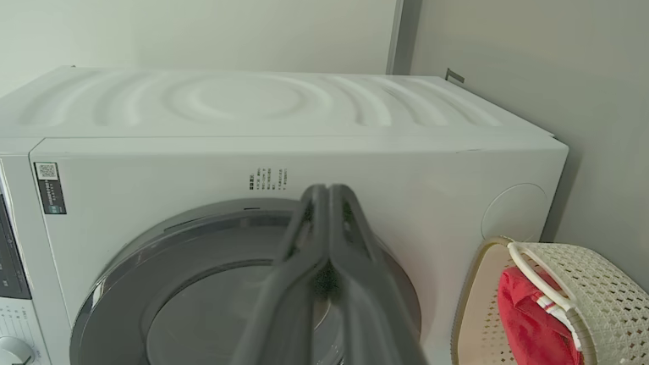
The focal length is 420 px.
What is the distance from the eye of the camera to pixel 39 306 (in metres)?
0.44

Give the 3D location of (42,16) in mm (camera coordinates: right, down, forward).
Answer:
(-555, -326, 772)

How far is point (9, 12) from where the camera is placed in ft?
2.49

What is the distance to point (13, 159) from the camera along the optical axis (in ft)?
1.18

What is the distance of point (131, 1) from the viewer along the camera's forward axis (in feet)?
2.59

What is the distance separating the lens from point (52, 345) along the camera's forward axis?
467mm

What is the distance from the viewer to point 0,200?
1.246ft

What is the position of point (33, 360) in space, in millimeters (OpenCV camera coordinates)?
(-340, 208, 477)

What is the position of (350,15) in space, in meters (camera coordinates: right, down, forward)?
(0.056, -0.364, 0.893)

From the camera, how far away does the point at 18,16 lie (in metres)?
0.76

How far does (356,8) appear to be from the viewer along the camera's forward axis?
2.913 ft

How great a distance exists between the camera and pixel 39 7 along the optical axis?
30.09 inches
